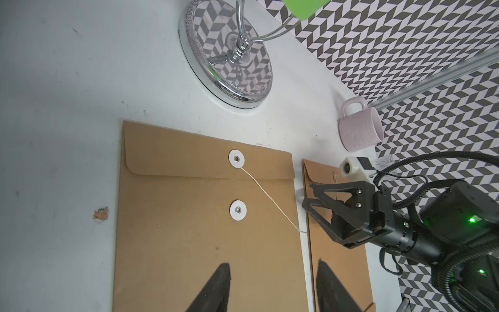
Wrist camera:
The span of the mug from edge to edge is 114 millimetres.
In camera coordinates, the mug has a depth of 452 millimetres.
